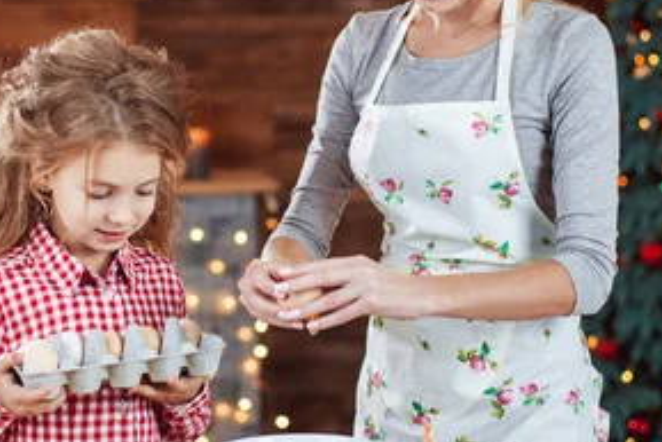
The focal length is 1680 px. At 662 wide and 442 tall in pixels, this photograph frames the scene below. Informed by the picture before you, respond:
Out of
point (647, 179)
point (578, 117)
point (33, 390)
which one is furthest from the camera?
point (647, 179)

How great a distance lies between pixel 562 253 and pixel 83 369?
64 cm

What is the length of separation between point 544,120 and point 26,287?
72 cm

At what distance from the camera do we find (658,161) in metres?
4.33

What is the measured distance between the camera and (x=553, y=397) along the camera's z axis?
89.8 inches

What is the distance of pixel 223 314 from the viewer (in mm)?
4619

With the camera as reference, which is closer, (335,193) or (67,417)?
(67,417)

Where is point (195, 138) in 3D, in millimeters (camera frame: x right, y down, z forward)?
(-372, -227, 4633)

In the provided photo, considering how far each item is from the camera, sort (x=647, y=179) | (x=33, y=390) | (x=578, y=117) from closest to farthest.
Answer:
(x=33, y=390) < (x=578, y=117) < (x=647, y=179)

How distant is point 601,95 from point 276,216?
2.70 meters

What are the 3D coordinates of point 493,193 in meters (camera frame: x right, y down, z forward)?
(0.22, -0.04, 2.30)

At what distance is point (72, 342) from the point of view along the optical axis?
1.85 meters

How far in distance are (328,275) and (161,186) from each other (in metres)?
0.31

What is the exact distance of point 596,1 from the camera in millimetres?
5066

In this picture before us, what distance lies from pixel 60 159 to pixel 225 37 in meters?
3.02

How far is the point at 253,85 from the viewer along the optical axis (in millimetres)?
5047

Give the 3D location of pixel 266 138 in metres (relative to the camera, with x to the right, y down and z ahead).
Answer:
(-0.19, -0.25, 5.06)

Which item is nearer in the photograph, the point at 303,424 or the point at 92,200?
the point at 92,200

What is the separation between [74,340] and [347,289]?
0.35 metres

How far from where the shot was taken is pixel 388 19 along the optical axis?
241 centimetres

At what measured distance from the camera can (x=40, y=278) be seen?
6.79 feet

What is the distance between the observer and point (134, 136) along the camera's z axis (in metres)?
2.05

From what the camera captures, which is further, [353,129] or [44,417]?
[353,129]
